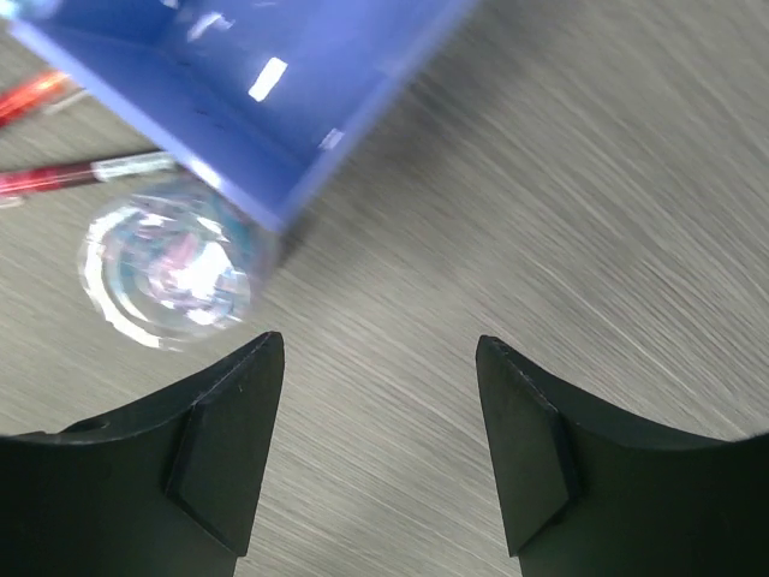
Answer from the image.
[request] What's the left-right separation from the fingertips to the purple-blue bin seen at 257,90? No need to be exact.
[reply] Something like 2 inches to the left.
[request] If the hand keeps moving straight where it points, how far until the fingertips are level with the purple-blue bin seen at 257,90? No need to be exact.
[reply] That'd be 4 inches.
